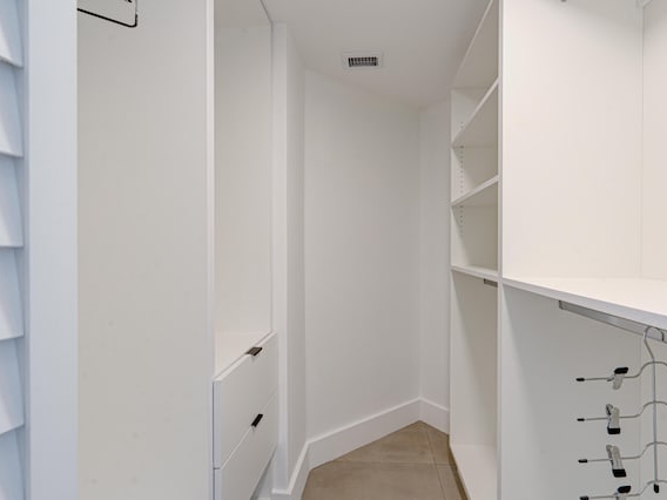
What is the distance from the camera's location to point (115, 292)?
124 cm

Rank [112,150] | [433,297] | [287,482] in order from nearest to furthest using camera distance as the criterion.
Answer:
[112,150], [287,482], [433,297]

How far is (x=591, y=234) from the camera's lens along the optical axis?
1.35m

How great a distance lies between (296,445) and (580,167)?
5.87ft

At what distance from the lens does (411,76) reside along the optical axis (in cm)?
256

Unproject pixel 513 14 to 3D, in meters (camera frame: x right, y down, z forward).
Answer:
(0.59, -0.77, 1.39)

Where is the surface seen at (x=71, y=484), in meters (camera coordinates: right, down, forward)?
(-0.28, 0.25, 0.46)

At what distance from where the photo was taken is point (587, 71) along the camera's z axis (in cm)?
135

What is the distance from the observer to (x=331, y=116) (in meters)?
2.62

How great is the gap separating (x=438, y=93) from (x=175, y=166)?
2.10 m

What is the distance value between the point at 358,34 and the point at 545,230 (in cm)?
134

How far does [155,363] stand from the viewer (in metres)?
1.25

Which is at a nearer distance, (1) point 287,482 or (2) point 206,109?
(2) point 206,109

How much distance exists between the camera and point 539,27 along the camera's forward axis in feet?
4.54

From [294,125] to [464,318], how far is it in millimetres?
1424

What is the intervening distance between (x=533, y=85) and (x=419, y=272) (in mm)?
1843

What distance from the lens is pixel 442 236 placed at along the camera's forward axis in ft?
9.82

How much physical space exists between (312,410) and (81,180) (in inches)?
70.1

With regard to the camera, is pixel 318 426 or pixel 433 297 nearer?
pixel 318 426

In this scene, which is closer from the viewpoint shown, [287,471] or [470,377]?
[287,471]

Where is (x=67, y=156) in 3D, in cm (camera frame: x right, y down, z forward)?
(-28, -10, 46)

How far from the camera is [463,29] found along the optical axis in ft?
6.61

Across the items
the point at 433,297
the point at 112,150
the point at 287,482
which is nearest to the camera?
the point at 112,150
